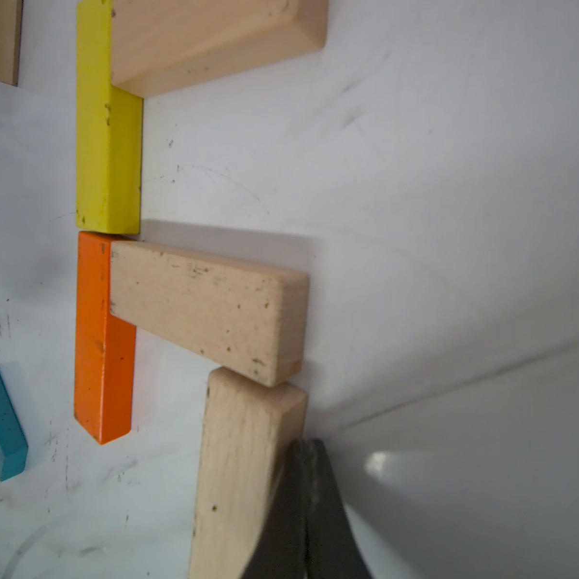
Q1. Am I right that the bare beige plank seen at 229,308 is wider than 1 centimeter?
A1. yes

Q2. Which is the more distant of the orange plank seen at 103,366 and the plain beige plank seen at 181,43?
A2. the orange plank

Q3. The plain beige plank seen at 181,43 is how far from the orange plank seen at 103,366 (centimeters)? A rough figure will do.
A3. roughly 12 centimeters

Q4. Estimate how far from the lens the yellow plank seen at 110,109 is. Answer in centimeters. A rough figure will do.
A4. roughly 12 centimeters

